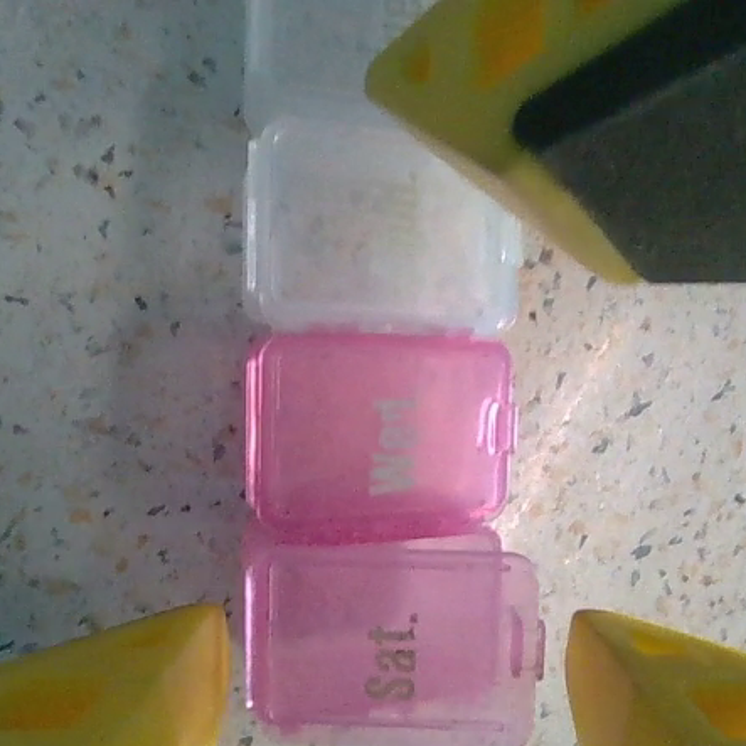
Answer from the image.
Question: Say whether the pink lid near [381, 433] appears up or down from the pill organizer near [396, 647] in the image.
Answer: up

Question: Is the pink lid too wide to grasp if the fingers open to 4 inches? Yes or no?
Answer: no

